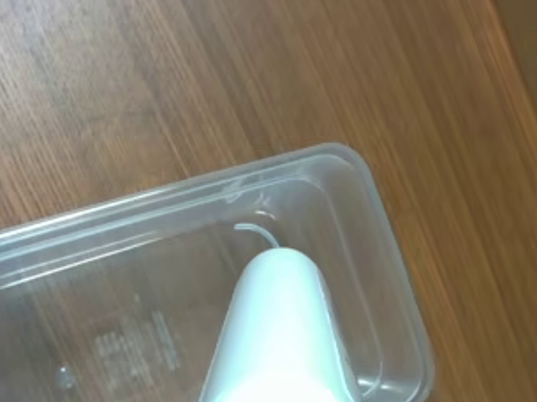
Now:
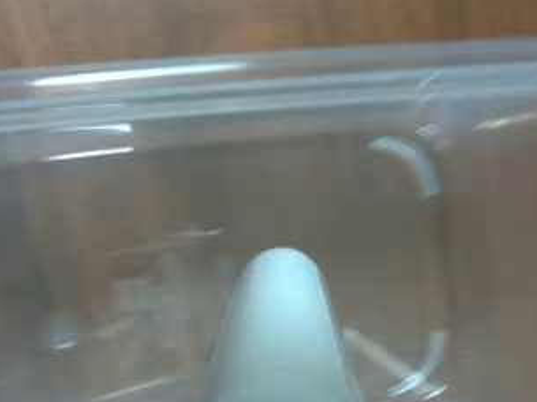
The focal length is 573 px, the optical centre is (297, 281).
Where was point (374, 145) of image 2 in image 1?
[235, 227]
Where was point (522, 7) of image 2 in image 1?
[305, 133]
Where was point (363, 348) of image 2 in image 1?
hidden
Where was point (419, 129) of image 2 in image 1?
[257, 212]
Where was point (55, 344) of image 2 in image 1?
[63, 385]
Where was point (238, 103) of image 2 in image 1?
[148, 221]
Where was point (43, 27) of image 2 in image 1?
[29, 203]
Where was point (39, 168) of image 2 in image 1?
[38, 280]
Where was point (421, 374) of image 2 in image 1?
hidden
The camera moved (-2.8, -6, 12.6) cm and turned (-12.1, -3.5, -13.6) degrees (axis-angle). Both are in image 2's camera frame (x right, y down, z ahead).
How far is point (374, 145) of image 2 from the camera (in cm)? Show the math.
In image 1: (235, 227)
Lens distortion: small
Corrected for the turn = (235, 227) rotated by (12.1, 3.5, 13.6) degrees = (298, 92)
Parallax in x = 298 - 374 = -76 px
Pixels from centre = 298 - 297 = 1 px
Depth = (focal length × move right - pixels from centre × move ahead) / parallax = (573 × (-2.8) - 1 × 12.6) / (-76) = (-1604.4 - 12.6) / (-76) = -1617 / (-76) = 21.3 cm
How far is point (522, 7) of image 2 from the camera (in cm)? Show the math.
In image 1: (305, 133)
Lens distortion: small
Corrected for the turn = (305, 133) rotated by (12.1, 3.5, 13.6) degrees = (395, 6)
Parallax in x = 395 - 522 = -127 px
Pixels from centre = 395 - 297 = 98 px
Depth = (focal length × move right - pixels from centre × move ahead) / parallax = (573 × (-2.8) - 98 × 12.6) / (-127) = (-1604.4 - 1234.8) / (-127) = -2839.2 / (-127) = 22.4 cm
